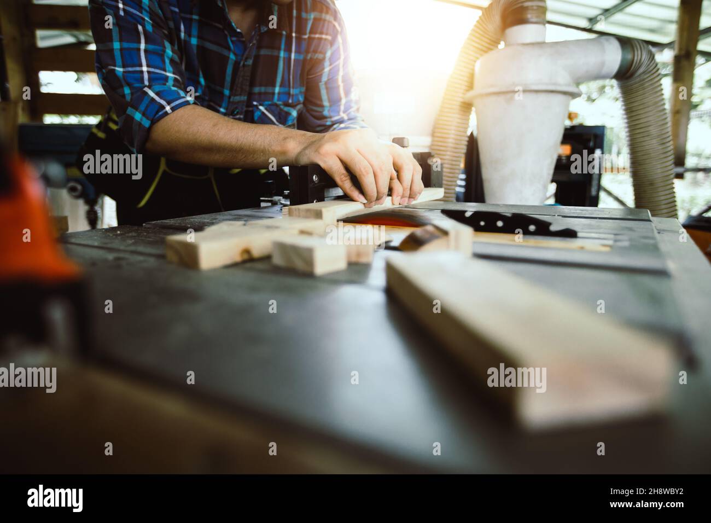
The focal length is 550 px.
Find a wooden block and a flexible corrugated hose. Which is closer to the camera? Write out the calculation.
Wooden block: pixel (533, 341), depth ≈ 33.5 cm
Flexible corrugated hose: pixel (647, 132), depth ≈ 146.9 cm
Depths: 33.5 < 146.9
Answer: wooden block
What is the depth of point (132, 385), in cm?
35.1
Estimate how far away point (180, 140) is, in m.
0.886
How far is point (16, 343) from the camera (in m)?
0.305
